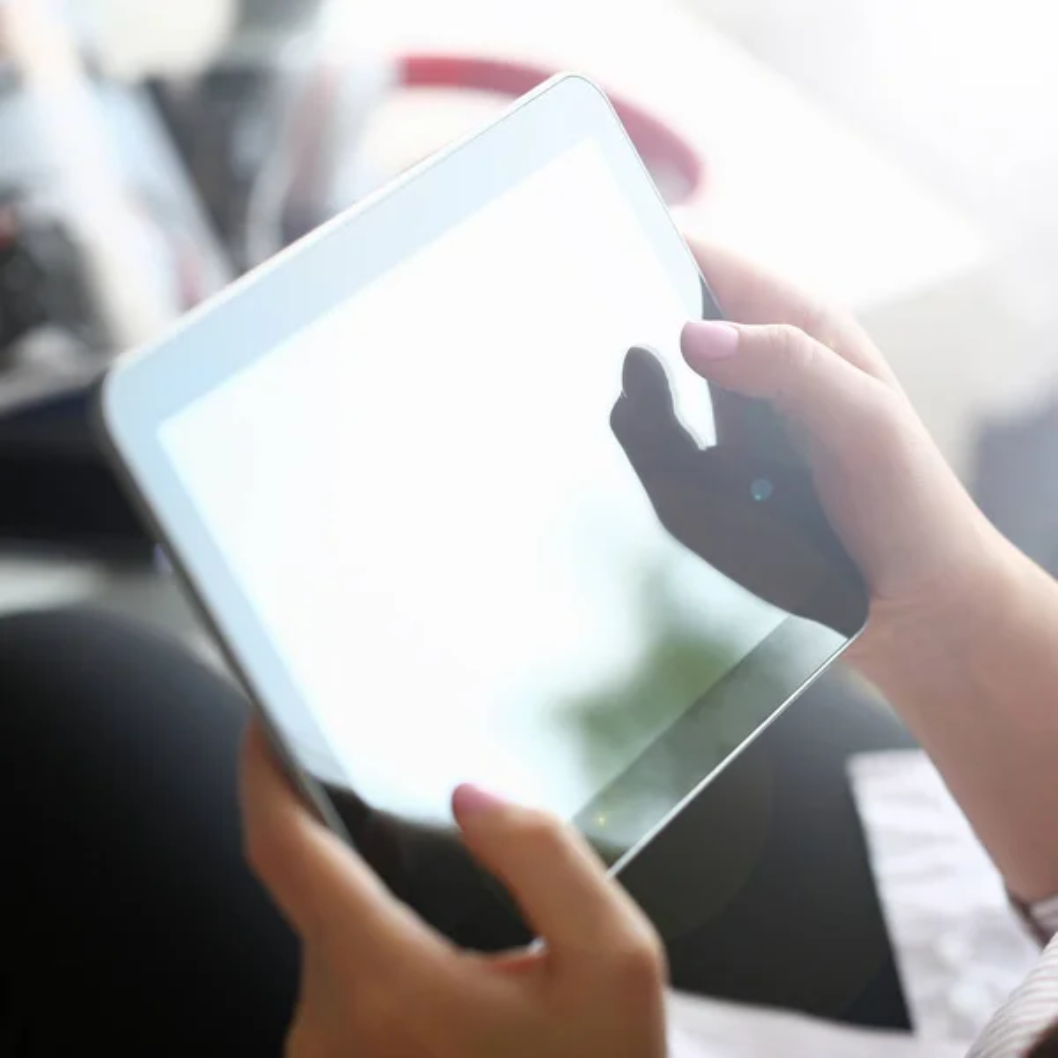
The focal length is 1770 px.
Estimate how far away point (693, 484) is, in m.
0.47
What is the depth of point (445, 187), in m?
0.43
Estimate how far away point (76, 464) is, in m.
0.64
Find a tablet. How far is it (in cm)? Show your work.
Position in the image: (487, 499)
Opposite edges: (346, 217), (649, 831)
Apparent size = √((649 - 346)² + (831 - 217)²) = 685 px
Physical size ≈ 17.0 cm
Distance from the camera = focal length × physical size / apparent size = 1770 × 17.0 / 685 = 43.9 cm
